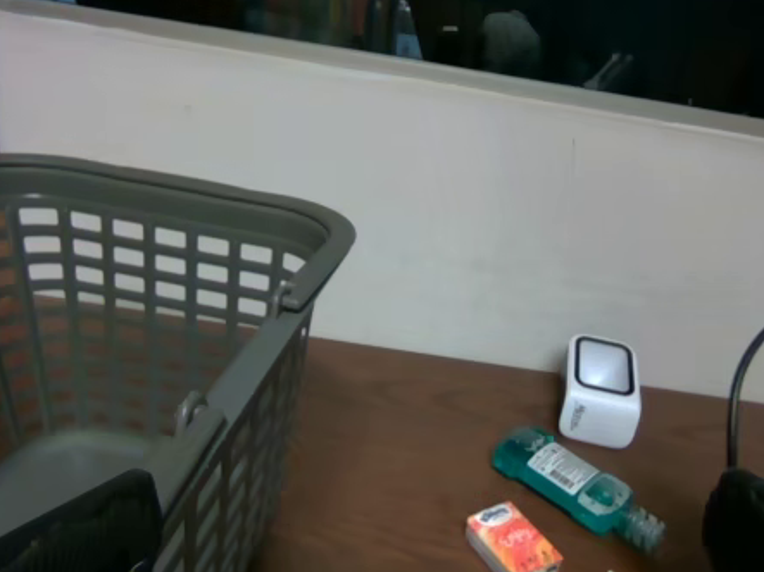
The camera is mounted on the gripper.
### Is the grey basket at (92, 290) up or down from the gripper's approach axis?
down

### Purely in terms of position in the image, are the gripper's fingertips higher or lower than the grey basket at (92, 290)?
lower

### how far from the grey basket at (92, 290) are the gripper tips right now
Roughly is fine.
44cm

